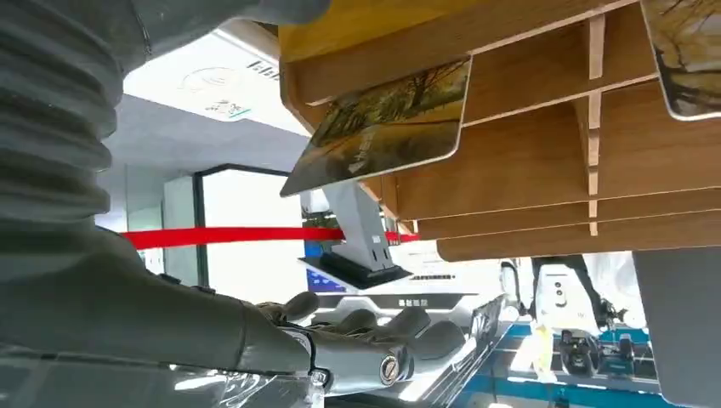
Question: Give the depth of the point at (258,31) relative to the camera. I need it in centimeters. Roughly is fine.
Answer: 17 centimeters

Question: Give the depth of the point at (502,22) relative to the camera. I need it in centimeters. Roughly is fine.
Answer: 11 centimeters

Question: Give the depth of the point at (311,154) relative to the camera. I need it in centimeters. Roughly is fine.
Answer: 12 centimeters

